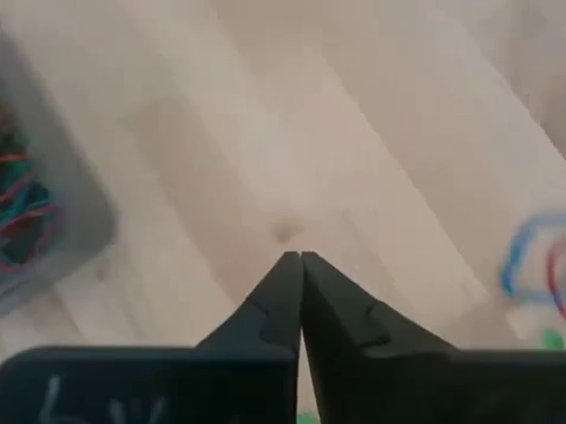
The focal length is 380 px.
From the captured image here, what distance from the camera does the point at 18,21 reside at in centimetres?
25.9

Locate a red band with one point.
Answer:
(553, 258)

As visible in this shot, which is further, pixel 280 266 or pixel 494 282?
pixel 494 282

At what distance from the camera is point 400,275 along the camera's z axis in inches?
9.81

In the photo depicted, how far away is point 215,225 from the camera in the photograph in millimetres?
249

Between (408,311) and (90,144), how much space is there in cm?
23.7

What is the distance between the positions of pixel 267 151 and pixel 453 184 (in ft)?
0.406

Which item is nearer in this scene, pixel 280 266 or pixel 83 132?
pixel 280 266

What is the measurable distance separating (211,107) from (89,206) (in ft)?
0.344

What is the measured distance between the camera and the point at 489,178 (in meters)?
0.256

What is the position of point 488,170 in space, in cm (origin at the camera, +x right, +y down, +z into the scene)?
(13.4, -2.7, 25.7)

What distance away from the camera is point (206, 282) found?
0.246 metres

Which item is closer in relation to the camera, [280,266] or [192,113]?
[280,266]

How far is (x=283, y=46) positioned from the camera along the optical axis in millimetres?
262

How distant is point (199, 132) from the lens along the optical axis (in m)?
0.255

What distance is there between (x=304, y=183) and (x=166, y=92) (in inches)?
4.42

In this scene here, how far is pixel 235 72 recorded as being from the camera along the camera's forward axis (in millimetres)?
259

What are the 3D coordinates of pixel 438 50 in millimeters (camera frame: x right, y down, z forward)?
(105, -110, 264)
